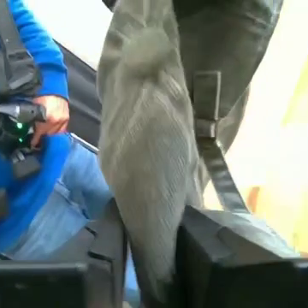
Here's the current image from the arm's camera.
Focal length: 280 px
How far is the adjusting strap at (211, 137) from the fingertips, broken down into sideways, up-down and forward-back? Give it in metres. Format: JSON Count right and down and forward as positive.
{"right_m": 0.046, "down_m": -0.006, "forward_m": 0.066}
